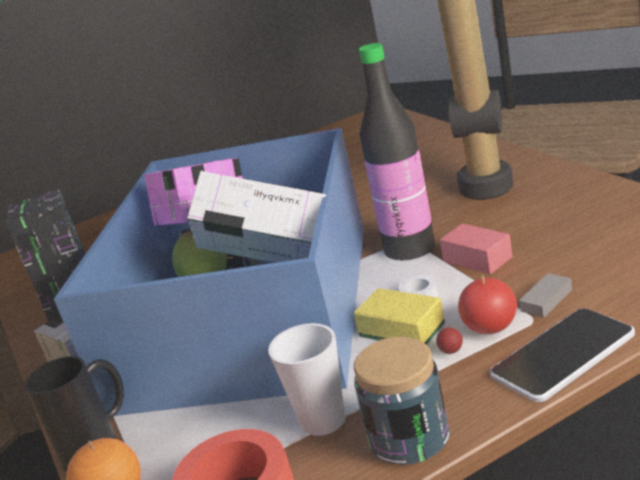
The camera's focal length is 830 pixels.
Which one is more in the foreground, point (558,443) or the phone at (561,354)? Reply in plain English.
Comparing how far point (558,443) and the phone at (561,354) are from the camera, the nearer is the phone at (561,354).
Which one is more in the foreground, the block at (545,295) or point (618,390)? Reply in plain English.
Comparing how far the block at (545,295) and point (618,390) are from the camera, the nearer is the block at (545,295).
Which one is more in the foreground, point (203,264) or the jar at (401,400)? Reply in plain English.
Comparing how far point (203,264) and the jar at (401,400) are from the camera, the nearer is the jar at (401,400).
Which one is more in the foreground, the box at (253,218) or point (183,65)? Reply in plain English.
Comparing how far the box at (253,218) and point (183,65) are from the camera, the nearer is the box at (253,218).
Which one is more in the foreground, point (359,239) or point (210,38)? Reply in plain English.
Comparing how far point (359,239) and point (210,38) are from the camera, the nearer is point (359,239).
